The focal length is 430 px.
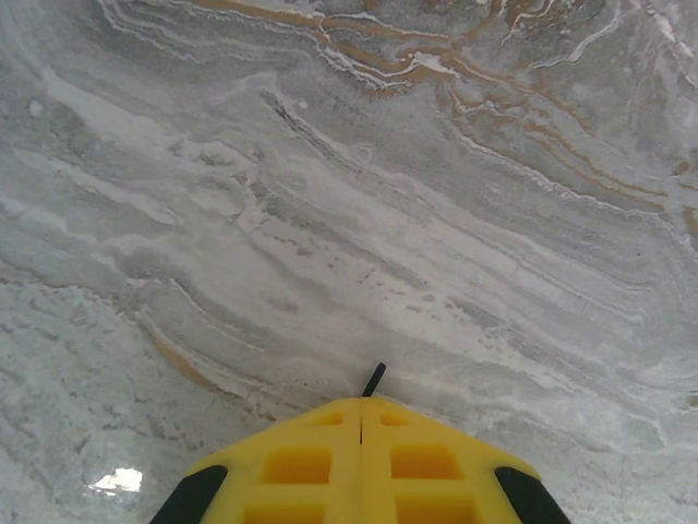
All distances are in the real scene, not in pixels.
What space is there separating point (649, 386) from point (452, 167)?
0.08m

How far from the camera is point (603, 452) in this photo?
106mm

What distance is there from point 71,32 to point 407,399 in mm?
105

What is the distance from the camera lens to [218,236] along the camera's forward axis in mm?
90

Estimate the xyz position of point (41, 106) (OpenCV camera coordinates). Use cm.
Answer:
(-6.3, -3.1, 8.5)

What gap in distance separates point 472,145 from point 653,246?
0.181 feet

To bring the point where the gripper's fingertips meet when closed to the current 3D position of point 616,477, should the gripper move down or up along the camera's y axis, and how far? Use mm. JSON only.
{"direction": "down", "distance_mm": 19}

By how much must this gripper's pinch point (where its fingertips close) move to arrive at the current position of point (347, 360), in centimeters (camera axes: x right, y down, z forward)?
(-0.3, -1.3, 0.2)

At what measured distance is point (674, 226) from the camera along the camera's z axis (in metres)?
0.11

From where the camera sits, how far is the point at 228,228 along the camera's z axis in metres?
0.09

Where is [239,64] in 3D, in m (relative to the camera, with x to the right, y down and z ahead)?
(-0.025, -0.043, 0.092)

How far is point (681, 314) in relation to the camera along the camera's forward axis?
0.362 ft

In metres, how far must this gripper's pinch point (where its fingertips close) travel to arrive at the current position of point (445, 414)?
0.02

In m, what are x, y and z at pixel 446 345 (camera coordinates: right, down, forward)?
(0.021, 0.019, 0.099)

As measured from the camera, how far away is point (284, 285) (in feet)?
0.30

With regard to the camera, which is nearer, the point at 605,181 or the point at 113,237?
the point at 113,237

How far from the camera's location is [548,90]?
0.343ft

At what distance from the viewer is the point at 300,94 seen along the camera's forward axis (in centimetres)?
9.4

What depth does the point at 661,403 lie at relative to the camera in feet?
0.36

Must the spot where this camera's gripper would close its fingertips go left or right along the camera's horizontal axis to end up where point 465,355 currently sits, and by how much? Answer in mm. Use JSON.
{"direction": "right", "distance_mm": 24}

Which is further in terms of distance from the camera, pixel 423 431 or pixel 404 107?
pixel 404 107

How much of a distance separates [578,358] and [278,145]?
88 millimetres

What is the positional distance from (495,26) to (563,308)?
0.07 metres

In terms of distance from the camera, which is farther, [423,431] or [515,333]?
[515,333]
